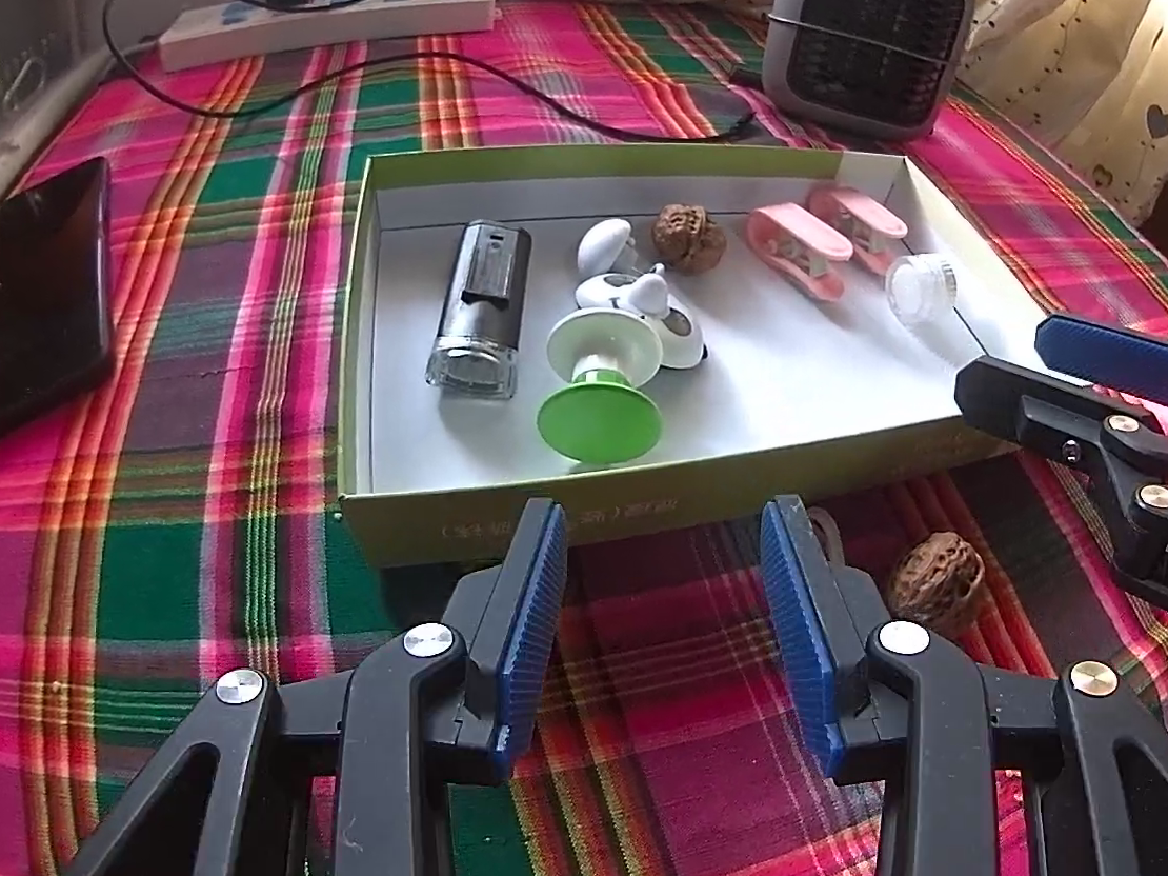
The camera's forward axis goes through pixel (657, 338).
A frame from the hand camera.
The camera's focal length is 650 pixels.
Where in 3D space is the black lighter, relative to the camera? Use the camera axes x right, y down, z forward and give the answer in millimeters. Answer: (-54, -13, 189)
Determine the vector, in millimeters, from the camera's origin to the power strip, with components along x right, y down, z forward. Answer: (-232, -226, 364)
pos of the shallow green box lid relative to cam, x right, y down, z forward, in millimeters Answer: (-11, 46, 163)
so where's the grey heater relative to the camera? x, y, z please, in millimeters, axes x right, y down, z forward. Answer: (118, -191, 326)
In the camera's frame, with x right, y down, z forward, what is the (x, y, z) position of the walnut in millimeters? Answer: (11, -42, 235)
